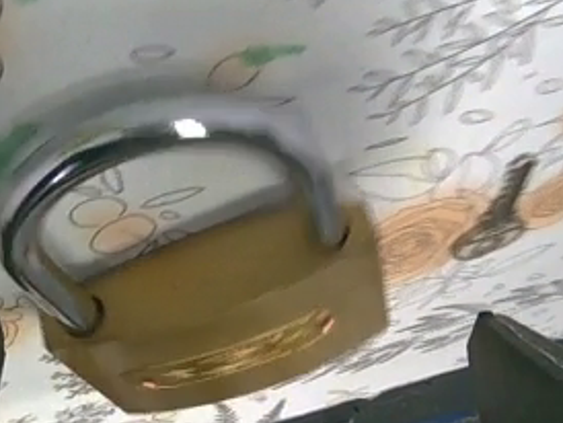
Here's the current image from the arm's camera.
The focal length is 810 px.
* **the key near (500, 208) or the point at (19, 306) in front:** the point at (19, 306)
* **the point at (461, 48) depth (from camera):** 5 inches
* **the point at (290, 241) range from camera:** 6 inches
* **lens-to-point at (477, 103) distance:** 6 inches
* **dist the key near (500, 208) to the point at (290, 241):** 3 inches
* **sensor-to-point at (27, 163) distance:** 5 inches
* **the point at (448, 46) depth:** 5 inches
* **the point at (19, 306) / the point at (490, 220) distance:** 4 inches
